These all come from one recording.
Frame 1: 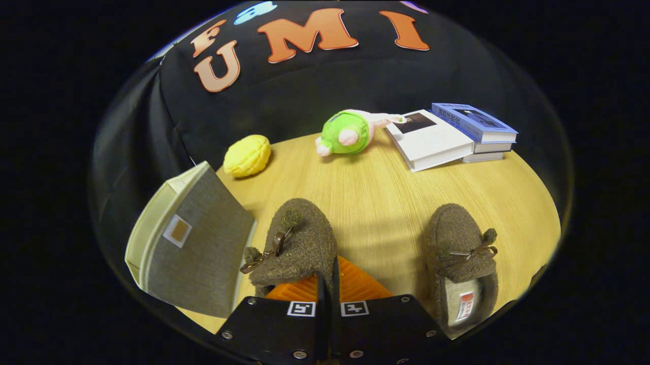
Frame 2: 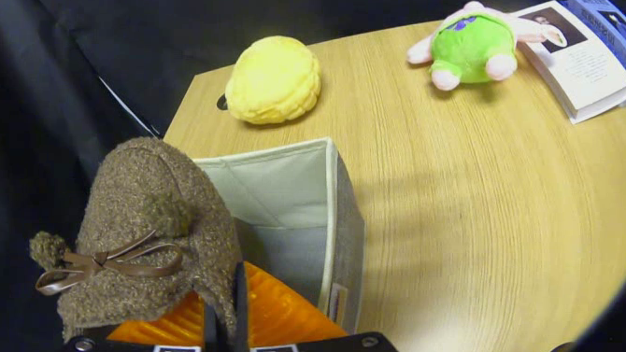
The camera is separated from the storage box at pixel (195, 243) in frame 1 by 157 mm.
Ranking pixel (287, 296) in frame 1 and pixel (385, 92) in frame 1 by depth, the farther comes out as pixel (385, 92) in frame 1.
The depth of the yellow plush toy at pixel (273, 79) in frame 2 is 429 mm.
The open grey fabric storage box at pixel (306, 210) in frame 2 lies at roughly 311 mm from the camera.
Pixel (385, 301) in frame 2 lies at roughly 309 mm from the camera.
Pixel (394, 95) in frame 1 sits 508 mm from the camera.
